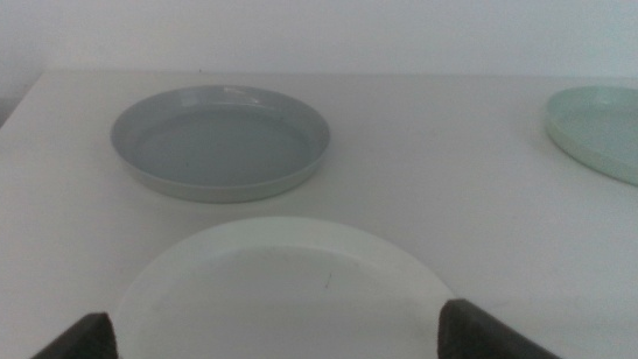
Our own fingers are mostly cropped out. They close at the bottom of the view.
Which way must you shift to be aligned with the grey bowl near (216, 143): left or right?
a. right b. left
b.
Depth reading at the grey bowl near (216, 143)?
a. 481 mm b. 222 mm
a.
